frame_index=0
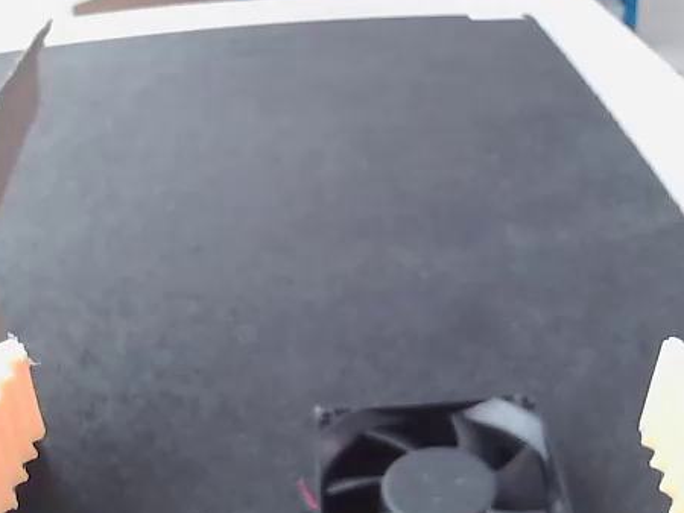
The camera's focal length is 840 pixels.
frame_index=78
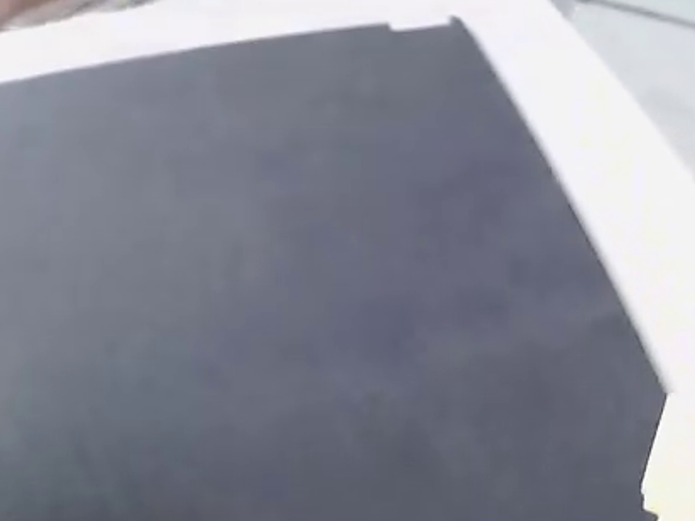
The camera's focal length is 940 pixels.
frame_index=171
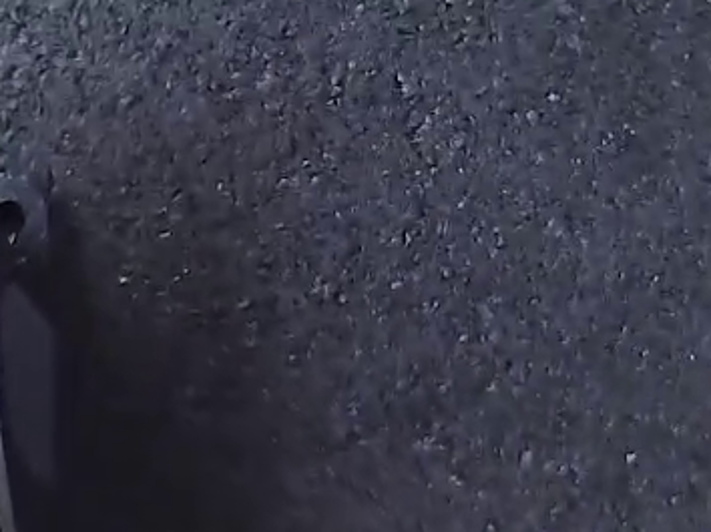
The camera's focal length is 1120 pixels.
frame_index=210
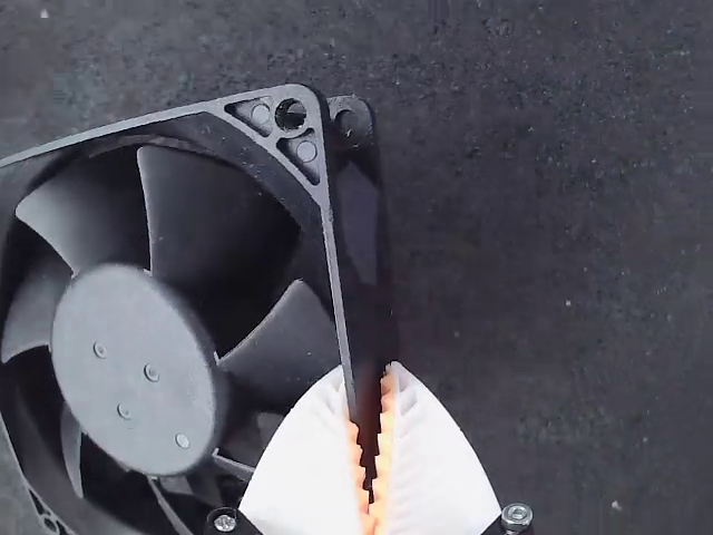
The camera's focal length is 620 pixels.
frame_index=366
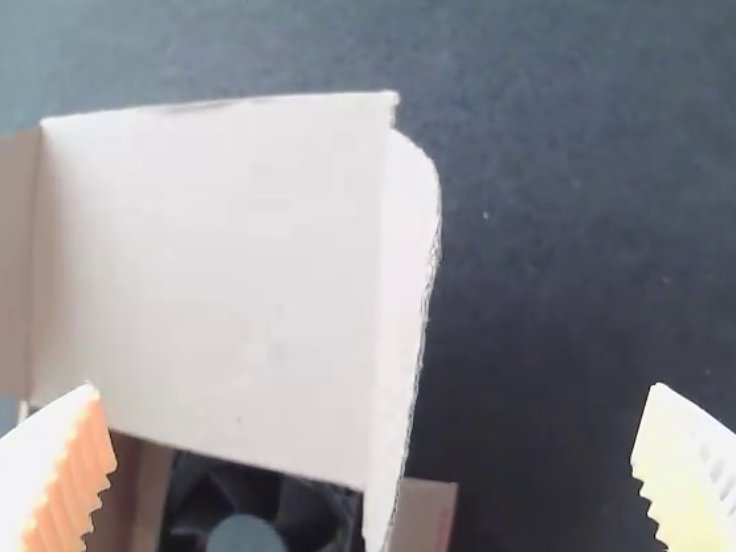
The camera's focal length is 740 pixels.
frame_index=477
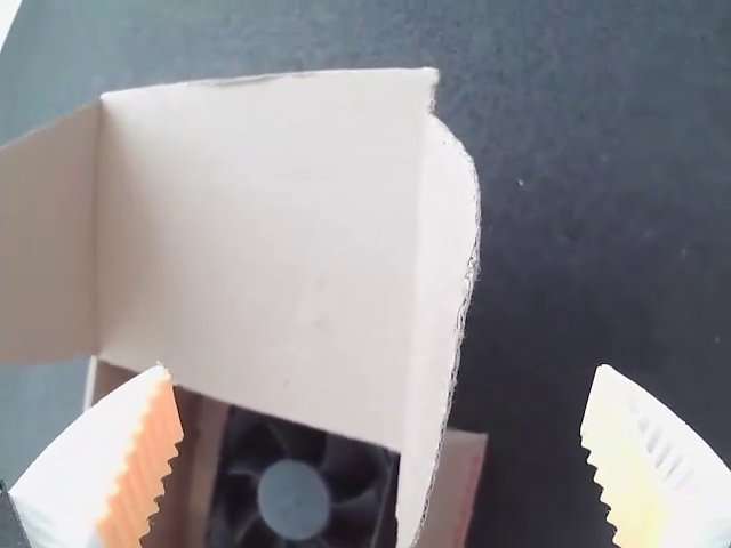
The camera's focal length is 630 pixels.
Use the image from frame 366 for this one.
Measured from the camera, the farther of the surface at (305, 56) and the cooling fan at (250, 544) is the surface at (305, 56).
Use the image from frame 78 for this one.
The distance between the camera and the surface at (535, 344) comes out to 23 inches.
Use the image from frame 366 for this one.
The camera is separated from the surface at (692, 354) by 11 inches.
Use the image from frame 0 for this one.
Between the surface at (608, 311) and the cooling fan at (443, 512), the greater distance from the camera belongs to the surface at (608, 311).
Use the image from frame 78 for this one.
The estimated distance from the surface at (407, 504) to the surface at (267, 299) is 8 inches.
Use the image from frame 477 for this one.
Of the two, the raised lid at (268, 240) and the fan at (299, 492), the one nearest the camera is the raised lid.
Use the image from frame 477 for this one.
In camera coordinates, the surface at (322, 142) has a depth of 8 inches.
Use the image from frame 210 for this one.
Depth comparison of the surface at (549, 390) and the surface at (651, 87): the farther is the surface at (549, 390).
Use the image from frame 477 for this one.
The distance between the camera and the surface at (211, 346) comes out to 9 inches.
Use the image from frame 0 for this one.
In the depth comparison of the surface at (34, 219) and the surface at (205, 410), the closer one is the surface at (205, 410).
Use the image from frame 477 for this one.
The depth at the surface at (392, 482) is 11 inches.
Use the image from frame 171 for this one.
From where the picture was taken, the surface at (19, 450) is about 4 inches away.
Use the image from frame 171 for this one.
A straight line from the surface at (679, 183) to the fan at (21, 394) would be 3 inches long.
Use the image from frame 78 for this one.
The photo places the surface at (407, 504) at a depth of 20 inches.
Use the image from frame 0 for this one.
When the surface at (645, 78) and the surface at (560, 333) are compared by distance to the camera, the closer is the surface at (560, 333).
